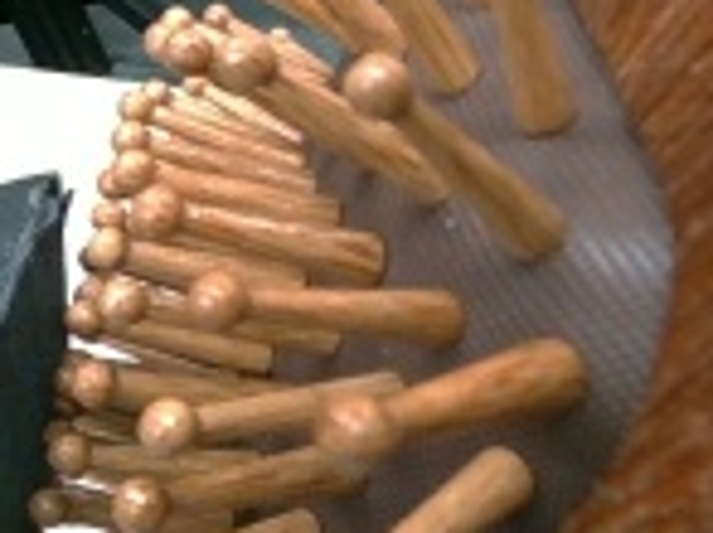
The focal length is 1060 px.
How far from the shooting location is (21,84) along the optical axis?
0.509 metres

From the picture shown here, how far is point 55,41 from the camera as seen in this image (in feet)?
4.853

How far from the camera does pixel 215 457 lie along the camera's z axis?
0.090 metres

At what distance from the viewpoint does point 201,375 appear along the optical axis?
97 mm

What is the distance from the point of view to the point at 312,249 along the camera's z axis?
94 millimetres

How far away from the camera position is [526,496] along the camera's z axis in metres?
0.079
